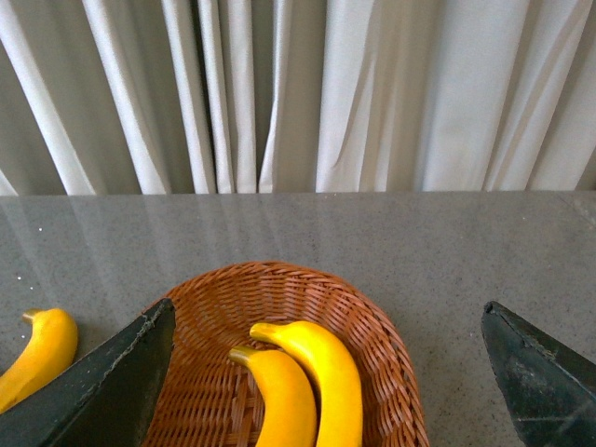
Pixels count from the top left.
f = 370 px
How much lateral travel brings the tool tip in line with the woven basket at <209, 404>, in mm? Probably 82 millimeters to the left.
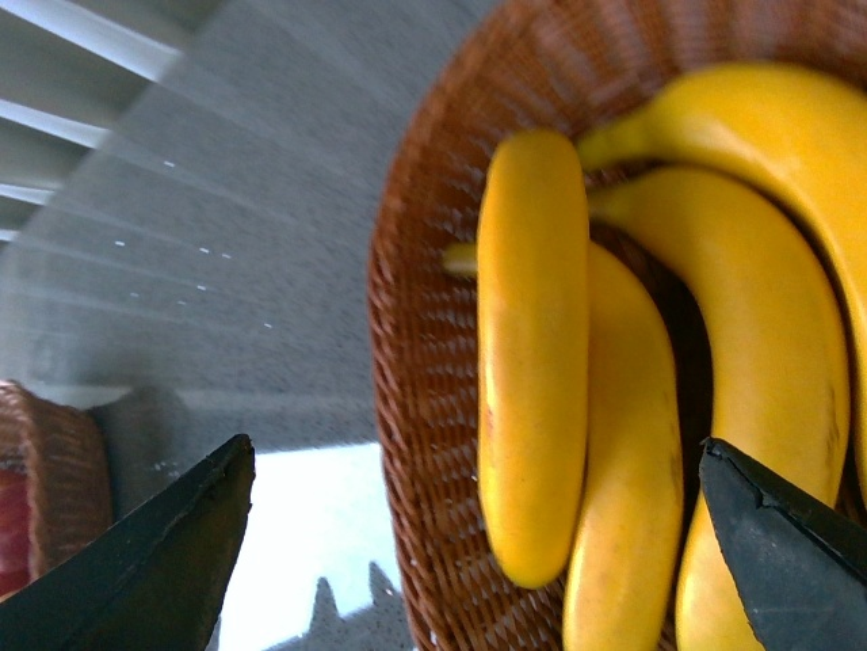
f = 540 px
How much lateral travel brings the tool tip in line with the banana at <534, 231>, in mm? Probably 22 millimeters to the right.
